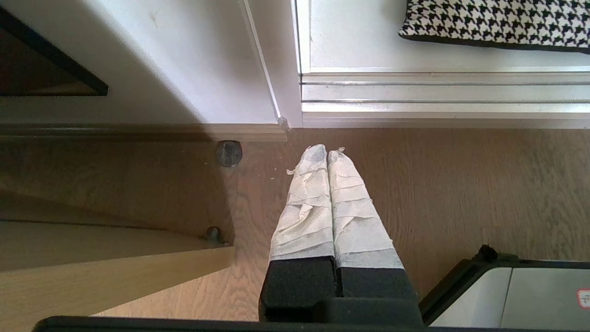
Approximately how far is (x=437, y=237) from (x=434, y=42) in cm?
39.6

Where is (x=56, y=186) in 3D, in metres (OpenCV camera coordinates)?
(-0.553, 0.037, 0.683)

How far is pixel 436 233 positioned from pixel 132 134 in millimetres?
702

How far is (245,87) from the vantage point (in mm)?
485

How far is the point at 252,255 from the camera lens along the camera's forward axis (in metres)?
0.634

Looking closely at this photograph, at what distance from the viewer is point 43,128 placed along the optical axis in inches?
25.85

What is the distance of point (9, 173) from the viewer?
0.694 meters

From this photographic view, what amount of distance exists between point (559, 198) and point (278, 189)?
0.605 m

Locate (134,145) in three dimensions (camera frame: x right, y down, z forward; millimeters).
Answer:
(-378, -59, 698)

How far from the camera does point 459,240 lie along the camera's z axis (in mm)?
627

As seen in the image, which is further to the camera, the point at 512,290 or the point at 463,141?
the point at 463,141

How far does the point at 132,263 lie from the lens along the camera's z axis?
26.6 cm

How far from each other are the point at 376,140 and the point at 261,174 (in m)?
0.272

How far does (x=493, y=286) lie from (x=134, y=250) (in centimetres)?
42.6

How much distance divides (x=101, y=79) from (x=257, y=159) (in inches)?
13.07

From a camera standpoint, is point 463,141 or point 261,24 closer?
point 261,24

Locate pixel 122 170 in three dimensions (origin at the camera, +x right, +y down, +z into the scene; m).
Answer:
(-0.400, 0.000, 0.686)

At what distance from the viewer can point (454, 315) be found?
38.1cm

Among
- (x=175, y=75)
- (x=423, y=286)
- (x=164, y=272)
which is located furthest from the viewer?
(x=423, y=286)

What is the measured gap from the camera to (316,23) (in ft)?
2.192

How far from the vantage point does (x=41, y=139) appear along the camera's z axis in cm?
70.5

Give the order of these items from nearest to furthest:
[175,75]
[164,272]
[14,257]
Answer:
[14,257] < [164,272] < [175,75]
